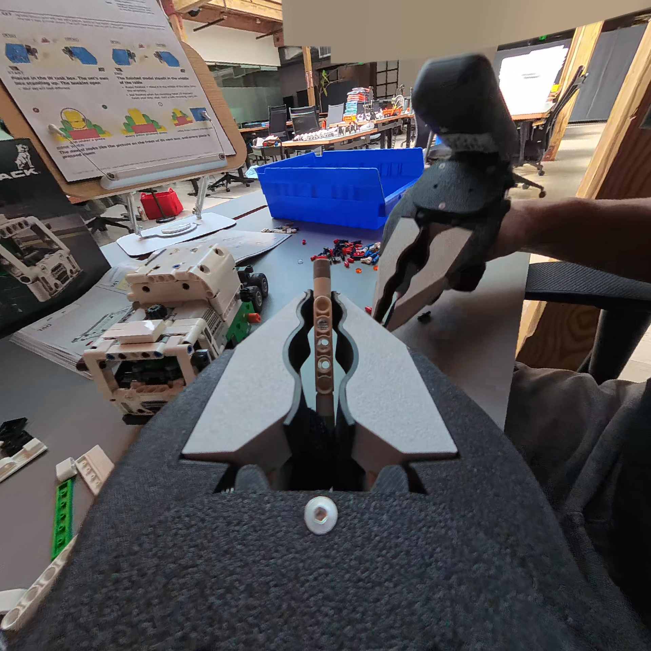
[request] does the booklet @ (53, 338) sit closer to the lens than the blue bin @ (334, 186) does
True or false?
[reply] True
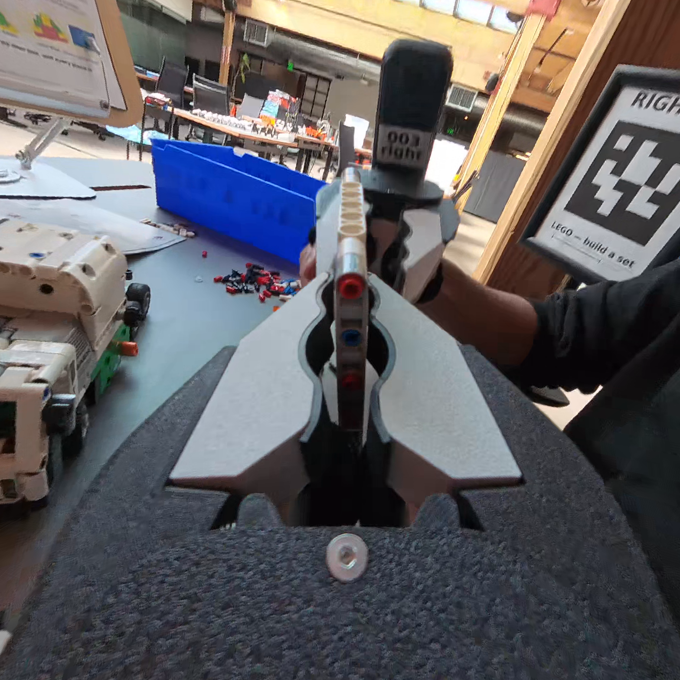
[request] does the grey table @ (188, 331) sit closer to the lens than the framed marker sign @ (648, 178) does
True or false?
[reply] True
